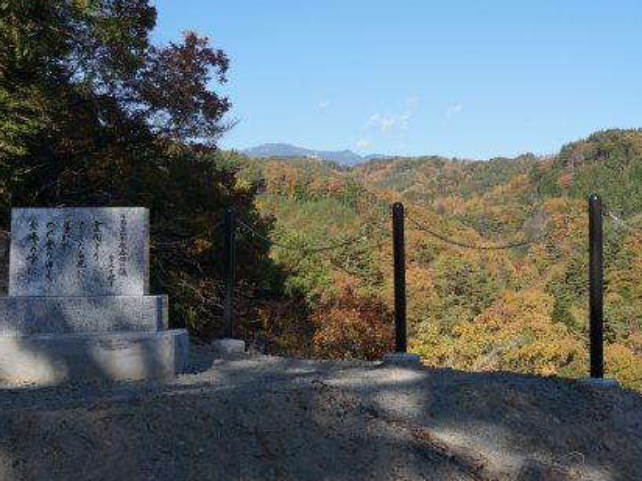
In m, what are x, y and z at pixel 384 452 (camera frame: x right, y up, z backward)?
(0.37, -1.25, -4.51)

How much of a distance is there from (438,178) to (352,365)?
224 feet

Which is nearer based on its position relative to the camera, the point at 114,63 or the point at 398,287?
the point at 398,287

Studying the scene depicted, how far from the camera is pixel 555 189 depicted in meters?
62.5

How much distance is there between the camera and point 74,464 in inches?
162

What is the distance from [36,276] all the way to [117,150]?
875 cm

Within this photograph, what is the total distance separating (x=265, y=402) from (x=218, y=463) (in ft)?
2.29

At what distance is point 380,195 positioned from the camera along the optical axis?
48883 millimetres

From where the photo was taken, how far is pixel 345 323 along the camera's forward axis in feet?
60.2

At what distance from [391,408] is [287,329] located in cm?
1239

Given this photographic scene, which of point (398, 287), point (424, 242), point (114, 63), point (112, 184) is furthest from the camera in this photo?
point (424, 242)

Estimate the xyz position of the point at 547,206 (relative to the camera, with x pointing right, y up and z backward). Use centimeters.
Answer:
(1526, 231, -5138)

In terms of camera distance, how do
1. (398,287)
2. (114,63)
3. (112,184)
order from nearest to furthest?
(398,287) → (114,63) → (112,184)

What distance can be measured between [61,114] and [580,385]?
35.4 feet

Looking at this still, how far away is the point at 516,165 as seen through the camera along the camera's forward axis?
76.1 m

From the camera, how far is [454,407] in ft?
17.8

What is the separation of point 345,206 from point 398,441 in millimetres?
42963

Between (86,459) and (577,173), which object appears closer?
(86,459)

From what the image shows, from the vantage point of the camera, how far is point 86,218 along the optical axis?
7.09 meters

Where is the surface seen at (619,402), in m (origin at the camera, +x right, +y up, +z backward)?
(2.26, -1.23, -5.74)

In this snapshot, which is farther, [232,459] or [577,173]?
[577,173]

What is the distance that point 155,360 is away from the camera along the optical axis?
642cm

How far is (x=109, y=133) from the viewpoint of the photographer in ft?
49.6
